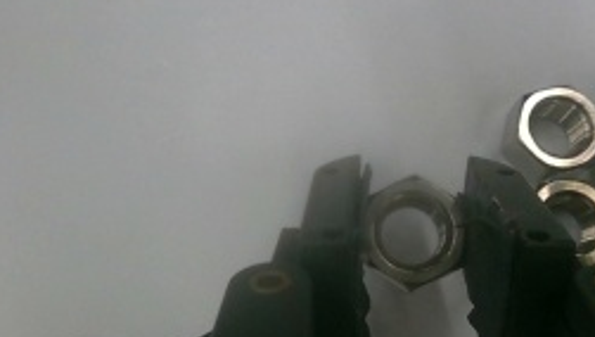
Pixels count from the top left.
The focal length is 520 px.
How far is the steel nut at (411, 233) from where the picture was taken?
11.0 centimeters.

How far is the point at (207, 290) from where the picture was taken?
13.0 centimeters.

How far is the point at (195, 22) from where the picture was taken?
15.0 centimeters.

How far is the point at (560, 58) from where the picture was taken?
13.3 centimeters.

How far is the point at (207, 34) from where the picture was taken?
14.9 centimeters.

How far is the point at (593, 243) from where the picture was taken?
11.0 centimeters.

